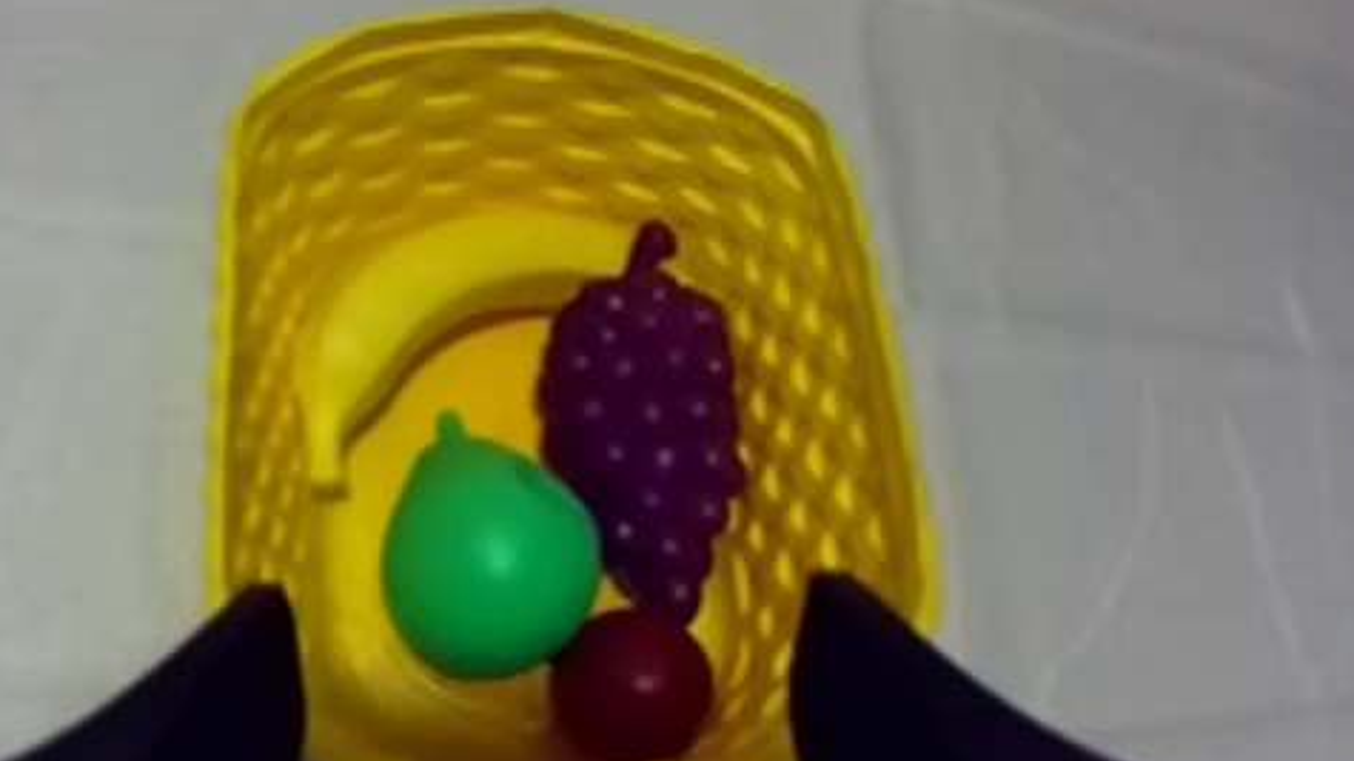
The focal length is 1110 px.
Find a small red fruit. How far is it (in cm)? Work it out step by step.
Location: (631, 682)
Edge pixels: (551, 686), (714, 686)
Apparent size = 714 − 551 = 163 px
Actual size ≈ 4.7 cm
Depth = focal length × actual size ÷ apparent size = 1110 × 4.7 ÷ 163 = 32.0 cm
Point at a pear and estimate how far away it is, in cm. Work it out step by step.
Location: (488, 557)
Edge pixels: (423, 662), (545, 465)
Apparent size = √((545 − 423)² + (662 − 465)²) = 232 px
Actual size ≈ 6.5 cm
Depth = focal length × actual size ÷ apparent size = 1110 × 6.5 ÷ 232 = 31.1 cm
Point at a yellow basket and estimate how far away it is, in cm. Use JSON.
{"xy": [545, 47], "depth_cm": 32.1}
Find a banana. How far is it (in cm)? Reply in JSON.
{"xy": [386, 300], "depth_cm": 33.8}
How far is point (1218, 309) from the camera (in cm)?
46.1
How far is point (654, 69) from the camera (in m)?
0.33
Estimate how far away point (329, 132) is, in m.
0.32
